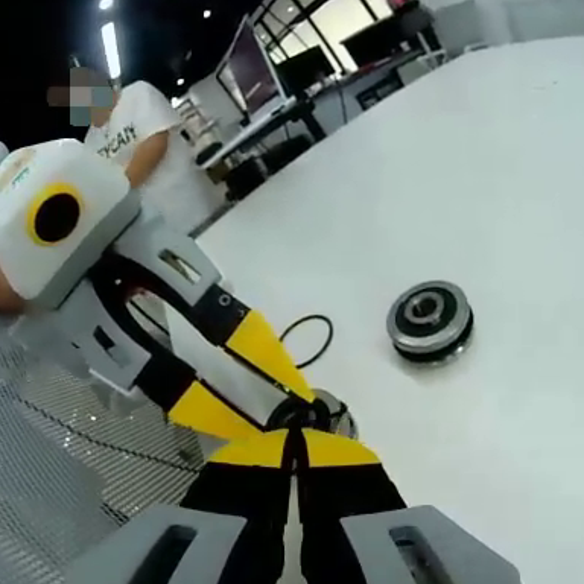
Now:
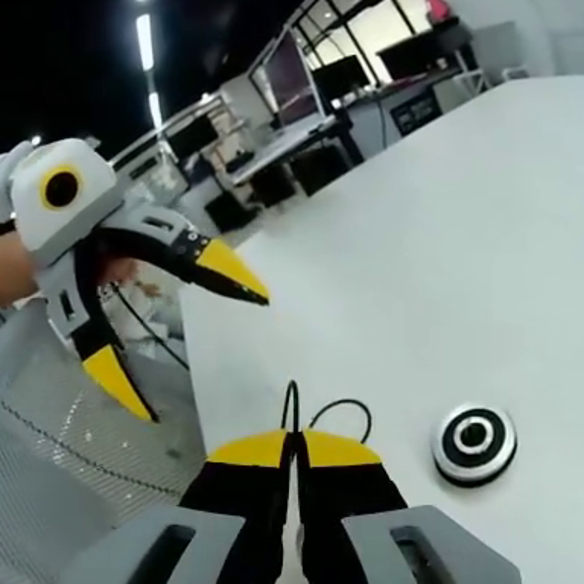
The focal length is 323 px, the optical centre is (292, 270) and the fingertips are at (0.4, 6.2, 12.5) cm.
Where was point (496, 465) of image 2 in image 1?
[452, 333]
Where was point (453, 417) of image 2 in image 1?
[406, 297]
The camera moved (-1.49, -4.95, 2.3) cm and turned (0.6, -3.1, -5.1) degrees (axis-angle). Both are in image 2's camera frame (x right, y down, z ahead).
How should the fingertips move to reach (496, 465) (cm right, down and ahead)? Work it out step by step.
In image 1: (452, 333)
Lens distortion: too large to triangulate
Estimated depth ~ 10.0 cm
Right of the camera ~ 8.8 cm
Down from the camera ~ 8.4 cm
From the fingertips = (right, down, depth) - fingertips = (8.8, 8.4, 10.0) - (0.4, 6.2, 12.5) = (8.4, 2.2, -2.5) cm
Is that point where the fingertips would close? no
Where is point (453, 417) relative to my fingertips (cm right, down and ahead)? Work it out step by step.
In image 1: (406, 297)
Lens distortion: too large to triangulate
Estimated depth ~ 13.2 cm
Right of the camera ~ 7.9 cm
Down from the camera ~ 7.2 cm
From the fingertips = (right, down, depth) - fingertips = (7.9, 7.2, 13.2) - (0.4, 6.2, 12.5) = (7.5, 1.0, 0.7) cm
Is that point where the fingertips would close? no
